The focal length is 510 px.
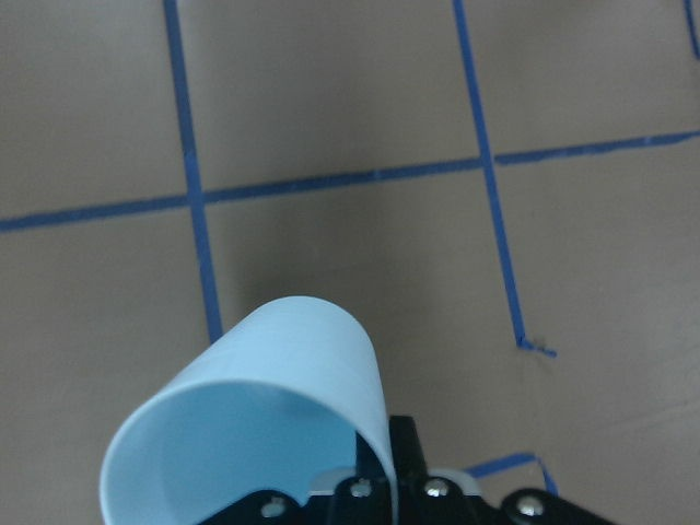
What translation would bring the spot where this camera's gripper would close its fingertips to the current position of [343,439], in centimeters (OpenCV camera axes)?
(-1.6, 0.6, 2.3)

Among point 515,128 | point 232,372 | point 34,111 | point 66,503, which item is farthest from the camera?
point 515,128

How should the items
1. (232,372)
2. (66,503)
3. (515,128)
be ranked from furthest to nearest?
(515,128) > (66,503) > (232,372)

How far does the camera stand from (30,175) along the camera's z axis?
0.353 meters

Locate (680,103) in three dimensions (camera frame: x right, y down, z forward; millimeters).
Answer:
(317, -156, 488)

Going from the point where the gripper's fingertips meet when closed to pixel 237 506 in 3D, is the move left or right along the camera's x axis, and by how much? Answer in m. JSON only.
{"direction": "left", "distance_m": 0.036}

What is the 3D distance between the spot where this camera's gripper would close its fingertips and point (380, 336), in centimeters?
23.5

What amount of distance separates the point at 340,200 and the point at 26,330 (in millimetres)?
239

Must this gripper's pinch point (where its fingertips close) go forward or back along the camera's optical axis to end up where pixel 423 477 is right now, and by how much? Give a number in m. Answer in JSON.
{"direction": "back", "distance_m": 0.041}

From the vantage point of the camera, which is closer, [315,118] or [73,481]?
[73,481]

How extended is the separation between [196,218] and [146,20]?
0.157m

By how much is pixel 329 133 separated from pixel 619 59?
0.961ft

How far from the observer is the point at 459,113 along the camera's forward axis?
433mm

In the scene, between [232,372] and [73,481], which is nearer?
[232,372]

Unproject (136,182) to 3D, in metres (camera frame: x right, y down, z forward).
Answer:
(-0.157, -0.060, 0.368)

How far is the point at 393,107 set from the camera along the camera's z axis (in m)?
0.420

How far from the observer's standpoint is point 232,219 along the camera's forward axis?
38.0 cm

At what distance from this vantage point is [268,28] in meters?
0.404

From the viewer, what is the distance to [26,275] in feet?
1.134

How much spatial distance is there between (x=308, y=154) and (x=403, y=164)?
0.078 metres

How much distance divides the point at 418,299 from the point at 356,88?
17.9 centimetres

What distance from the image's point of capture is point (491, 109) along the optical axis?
440 mm

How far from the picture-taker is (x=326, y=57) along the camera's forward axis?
412mm

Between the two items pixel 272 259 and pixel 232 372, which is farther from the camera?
pixel 272 259

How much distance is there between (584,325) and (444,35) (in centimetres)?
27.7

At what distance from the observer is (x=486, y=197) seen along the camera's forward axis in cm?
42.9

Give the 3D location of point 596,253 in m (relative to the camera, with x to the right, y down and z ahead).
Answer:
(0.215, -0.010, 0.447)
